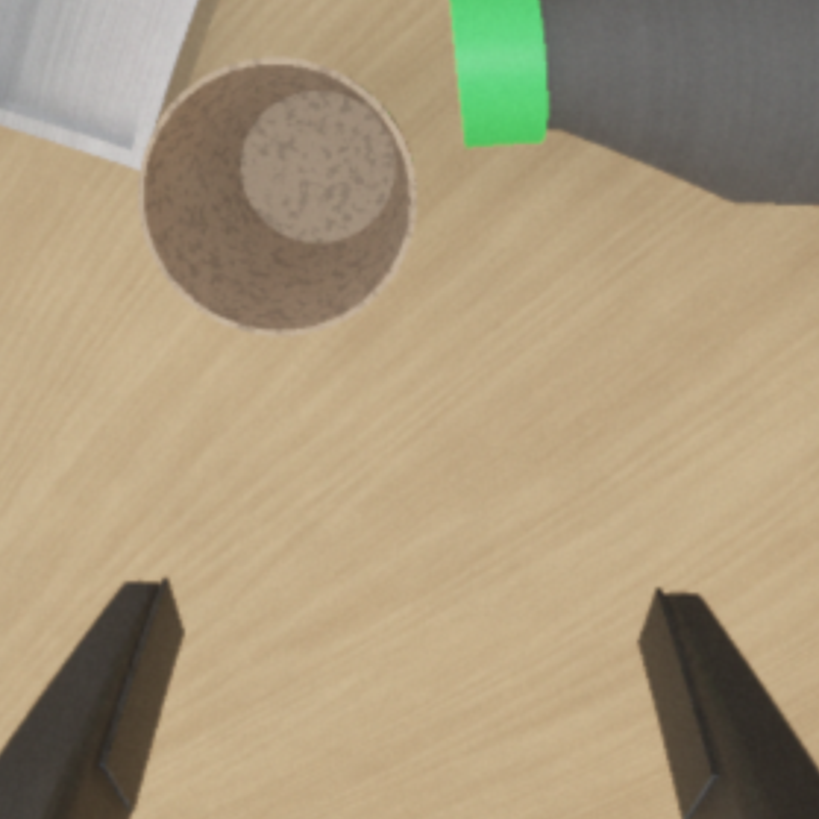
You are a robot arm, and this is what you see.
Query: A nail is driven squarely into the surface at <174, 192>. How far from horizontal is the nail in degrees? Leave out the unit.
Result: 7
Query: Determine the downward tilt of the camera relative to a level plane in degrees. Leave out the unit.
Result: 63
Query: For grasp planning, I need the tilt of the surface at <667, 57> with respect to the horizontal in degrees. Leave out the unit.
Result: 24
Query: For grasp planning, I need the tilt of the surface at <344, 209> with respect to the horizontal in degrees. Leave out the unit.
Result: 0
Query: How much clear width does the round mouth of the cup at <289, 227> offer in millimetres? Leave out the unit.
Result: 44
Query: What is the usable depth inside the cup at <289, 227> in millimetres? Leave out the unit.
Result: 38
